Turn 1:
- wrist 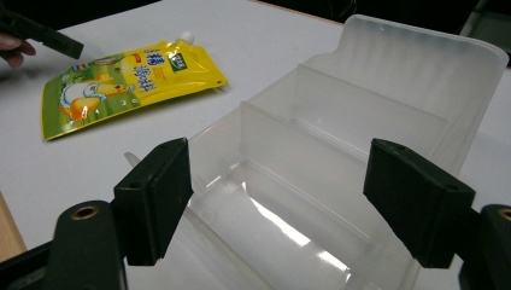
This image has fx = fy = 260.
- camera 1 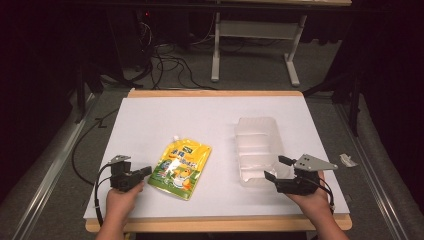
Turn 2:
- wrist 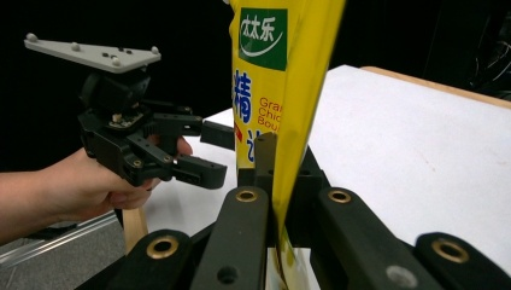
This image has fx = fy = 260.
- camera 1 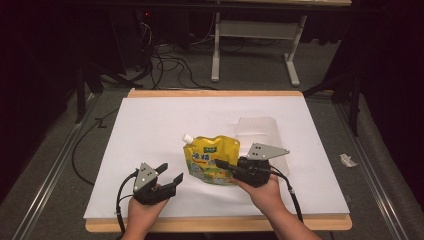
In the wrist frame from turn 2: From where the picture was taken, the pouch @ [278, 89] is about 11.5 cm away.
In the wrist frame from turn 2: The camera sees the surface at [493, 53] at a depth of 138.6 cm.
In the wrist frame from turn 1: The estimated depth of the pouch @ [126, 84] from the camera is 30.2 cm.
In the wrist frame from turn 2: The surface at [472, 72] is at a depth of 132.9 cm.
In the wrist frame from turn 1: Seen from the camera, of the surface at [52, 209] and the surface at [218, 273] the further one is the surface at [52, 209].
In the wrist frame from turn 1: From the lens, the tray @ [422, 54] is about 21.8 cm away.
